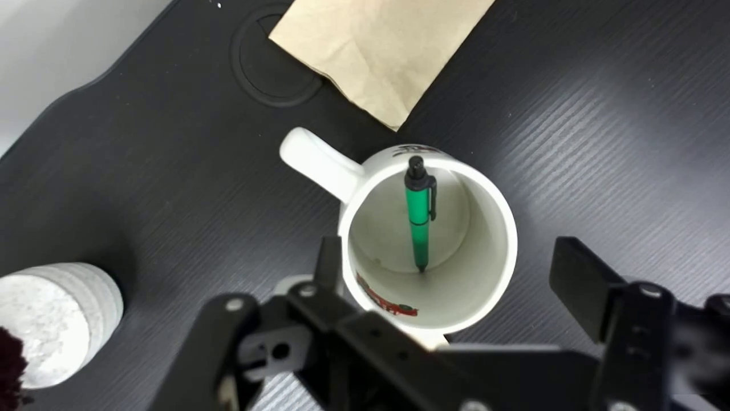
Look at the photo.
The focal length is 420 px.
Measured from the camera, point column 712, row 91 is 293mm away.
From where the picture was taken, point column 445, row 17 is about 280mm away.
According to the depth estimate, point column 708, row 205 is 306mm from the camera.
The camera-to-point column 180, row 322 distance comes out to 319mm.
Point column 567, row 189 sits 304mm from the camera.
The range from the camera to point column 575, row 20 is 286mm.
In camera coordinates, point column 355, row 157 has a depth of 300mm.
